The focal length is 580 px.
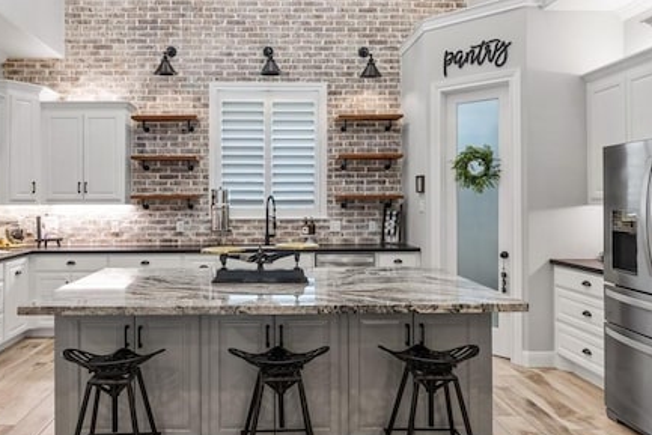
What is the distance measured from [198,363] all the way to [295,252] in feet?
2.74

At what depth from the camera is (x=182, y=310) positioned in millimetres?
2640

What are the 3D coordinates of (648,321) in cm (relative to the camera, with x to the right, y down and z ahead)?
(182, 59, 352)

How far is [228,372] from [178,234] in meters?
3.48

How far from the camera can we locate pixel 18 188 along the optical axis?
5657 mm

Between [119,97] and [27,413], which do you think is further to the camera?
[119,97]

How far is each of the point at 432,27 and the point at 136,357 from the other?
4.22m

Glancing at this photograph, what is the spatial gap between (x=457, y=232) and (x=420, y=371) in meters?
2.94

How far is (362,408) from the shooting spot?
126 inches

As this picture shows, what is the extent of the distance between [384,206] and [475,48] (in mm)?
1975

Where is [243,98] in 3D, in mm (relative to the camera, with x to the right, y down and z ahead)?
(-925, -1323, 6351)

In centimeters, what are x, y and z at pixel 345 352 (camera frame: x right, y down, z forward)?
(10, 73, 317)

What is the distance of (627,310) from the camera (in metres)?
3.71

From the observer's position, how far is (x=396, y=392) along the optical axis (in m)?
3.21

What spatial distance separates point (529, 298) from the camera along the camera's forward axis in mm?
5155

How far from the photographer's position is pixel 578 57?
5.11 meters

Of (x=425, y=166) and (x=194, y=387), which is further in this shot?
(x=425, y=166)

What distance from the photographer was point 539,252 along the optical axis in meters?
5.14

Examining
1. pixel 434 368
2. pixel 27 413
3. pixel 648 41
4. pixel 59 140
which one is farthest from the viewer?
pixel 59 140

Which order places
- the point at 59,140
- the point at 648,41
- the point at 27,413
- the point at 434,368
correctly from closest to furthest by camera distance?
the point at 434,368 < the point at 27,413 < the point at 648,41 < the point at 59,140

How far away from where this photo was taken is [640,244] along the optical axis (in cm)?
357

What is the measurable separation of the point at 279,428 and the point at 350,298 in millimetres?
853

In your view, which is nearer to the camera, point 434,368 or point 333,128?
point 434,368
